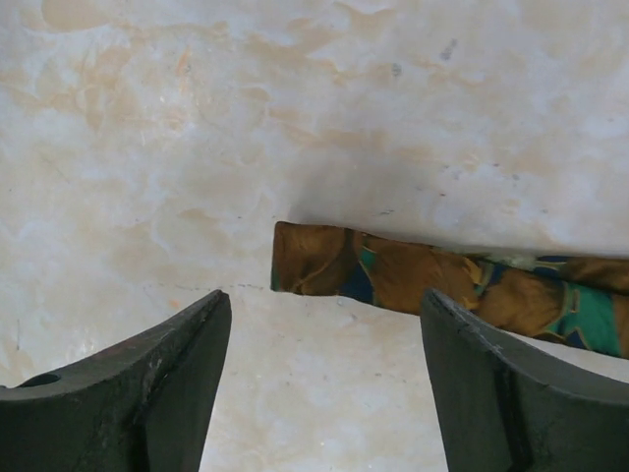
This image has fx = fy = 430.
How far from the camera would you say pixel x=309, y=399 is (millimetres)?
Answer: 239
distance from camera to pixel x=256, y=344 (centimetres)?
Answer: 23.7
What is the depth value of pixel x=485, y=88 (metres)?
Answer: 0.195
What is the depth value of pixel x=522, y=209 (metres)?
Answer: 0.203
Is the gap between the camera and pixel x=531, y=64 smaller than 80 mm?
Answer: No.
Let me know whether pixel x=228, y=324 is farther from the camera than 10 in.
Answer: No.
